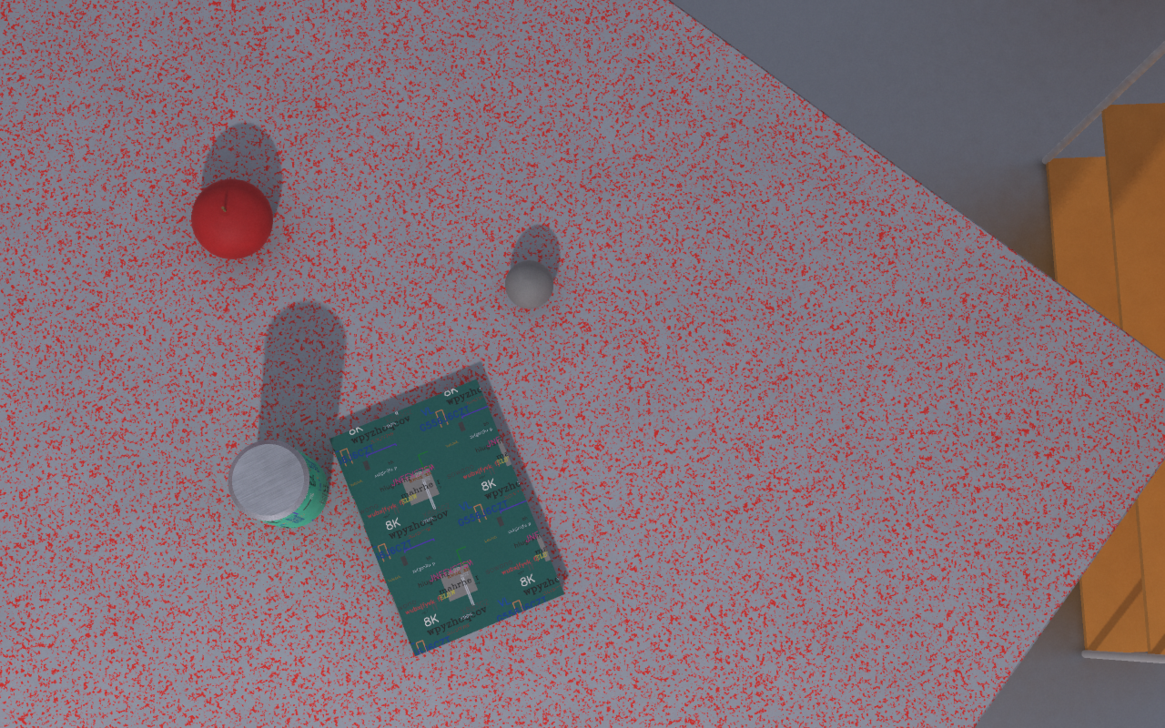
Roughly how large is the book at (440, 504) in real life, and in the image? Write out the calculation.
Actual span: about 20.1 cm
Opposite edges: (402, 410), (489, 625)
Span in pixels = sqrt((489 - 402)^2 + (625 - 410)^2) = 232 px
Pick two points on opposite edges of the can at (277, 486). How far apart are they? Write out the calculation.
Actual span: about 6.3 cm
Opposite edges: (266, 521), (291, 446)
Span in pixels = sqrt((291 - 266)^2 + (521 - 446)^2) = 79 px
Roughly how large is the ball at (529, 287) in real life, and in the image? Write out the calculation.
Actual span: about 4.1 cm
Opposite edges: (529, 260), (529, 308)
Span in pixels = 308 - 260 = 48 px
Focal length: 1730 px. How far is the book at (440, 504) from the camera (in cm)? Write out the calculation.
Distance = focal length * actual span / span in pixels = 1730 * 20.1 / 232 = 149.9 cm
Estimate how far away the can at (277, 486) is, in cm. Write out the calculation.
Distance = focal length * actual span / span in pixels = 1730 * 6.3 / 79 = 138.0 cm
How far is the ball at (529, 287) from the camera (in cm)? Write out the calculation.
Distance = focal length * actual span / span in pixels = 1730 * 4.1 / 48 = 147.8 cm
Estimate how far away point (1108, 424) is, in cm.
153.2
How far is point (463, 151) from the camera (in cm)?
156.2
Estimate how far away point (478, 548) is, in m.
1.493
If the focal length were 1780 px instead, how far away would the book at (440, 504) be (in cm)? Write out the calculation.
Distance = focal length * actual span / span in pixels = 1780 * 20.1 / 232 = 154.2 cm
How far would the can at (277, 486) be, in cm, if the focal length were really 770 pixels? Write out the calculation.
Distance = focal length * actual span / span in pixels = 770 * 6.3 / 79 = 61.4 cm
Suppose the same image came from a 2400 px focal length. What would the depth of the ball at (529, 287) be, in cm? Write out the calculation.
Distance = focal length * actual span / span in pixels = 2400 * 4.1 / 48 = 205.0 cm
